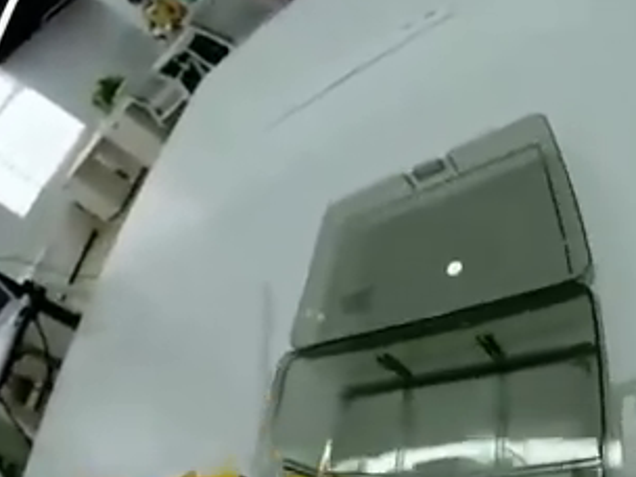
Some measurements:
camera distance: point (126,176) less than point (434,371)? True or false? -> False.
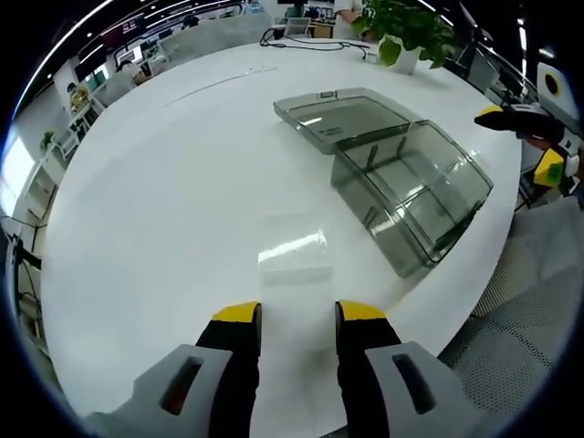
camera distance: the table located at (164,182) less than the dividers located at (295,247)? True or false? -> False.
